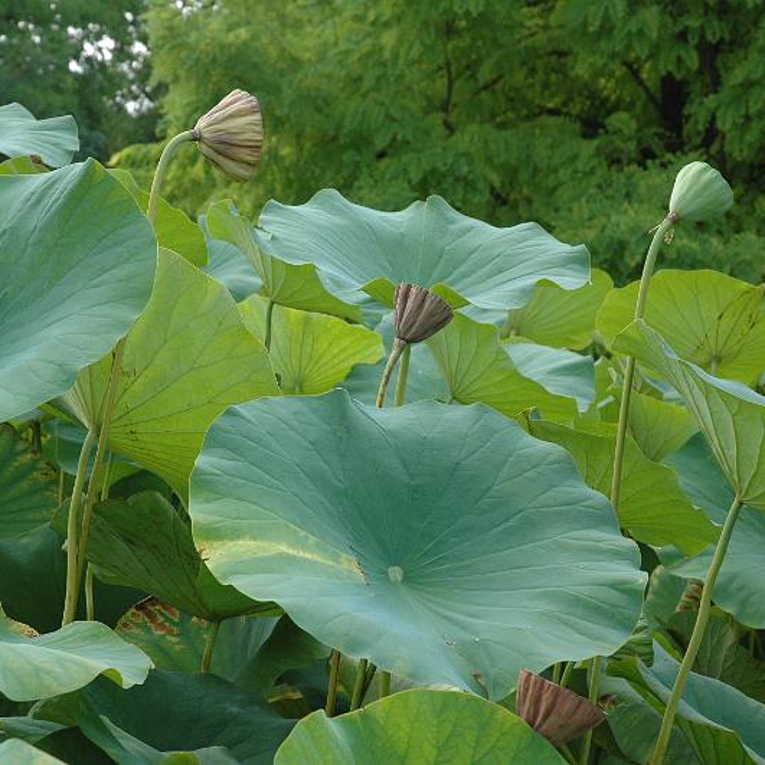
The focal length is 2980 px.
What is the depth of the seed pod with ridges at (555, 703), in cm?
326.6
